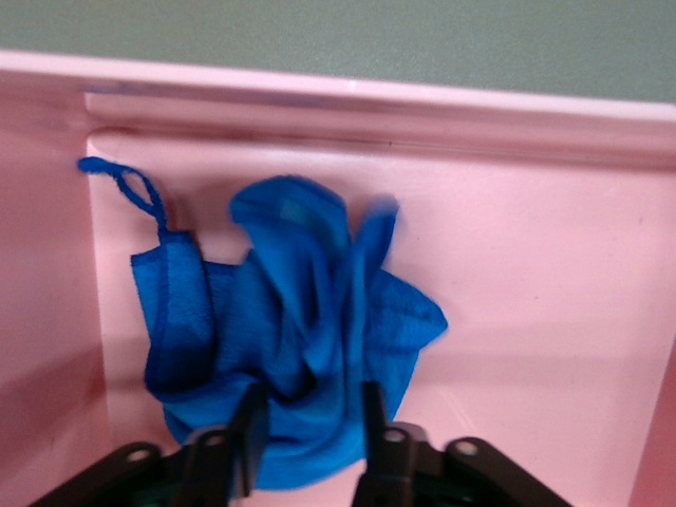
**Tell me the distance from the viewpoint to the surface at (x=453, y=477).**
0.104m.

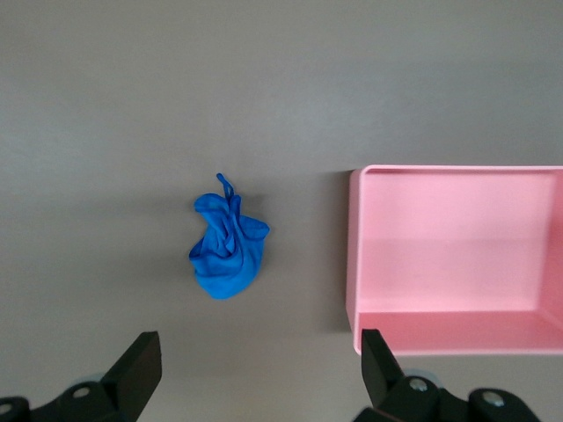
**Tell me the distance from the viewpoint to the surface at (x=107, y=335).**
0.526m.

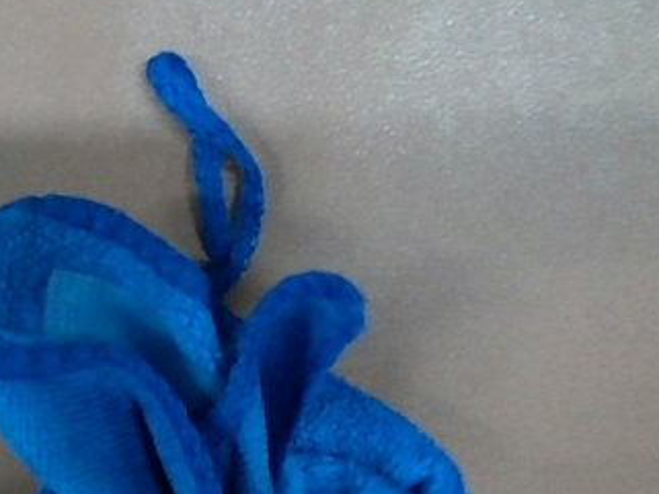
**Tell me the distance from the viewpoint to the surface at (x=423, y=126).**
0.159m.

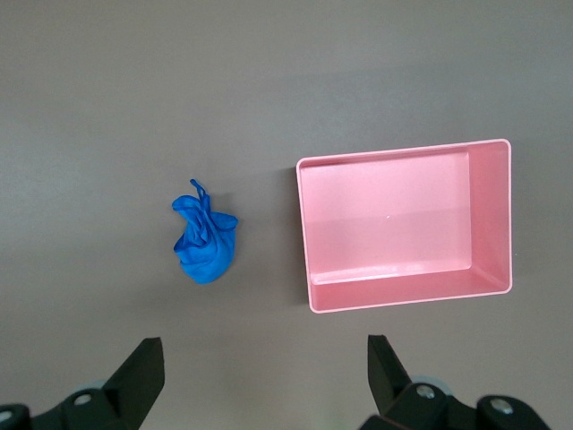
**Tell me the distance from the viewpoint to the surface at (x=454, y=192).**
0.618m.

